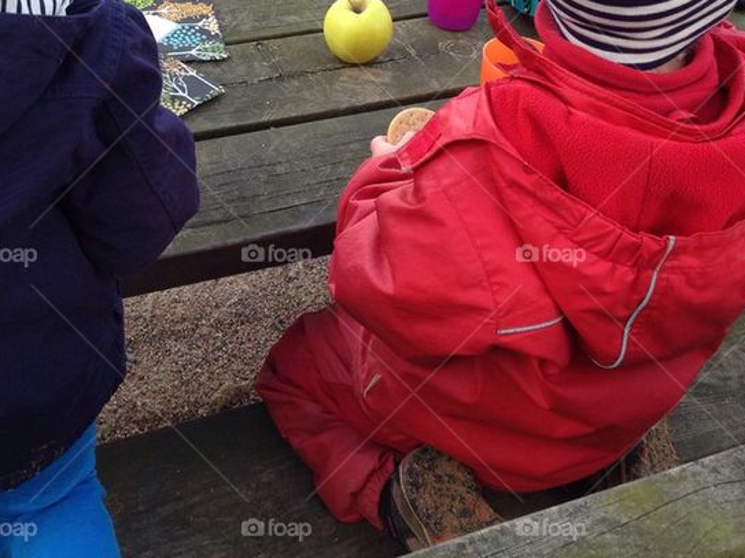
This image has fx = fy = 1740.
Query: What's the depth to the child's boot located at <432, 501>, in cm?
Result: about 177.7cm
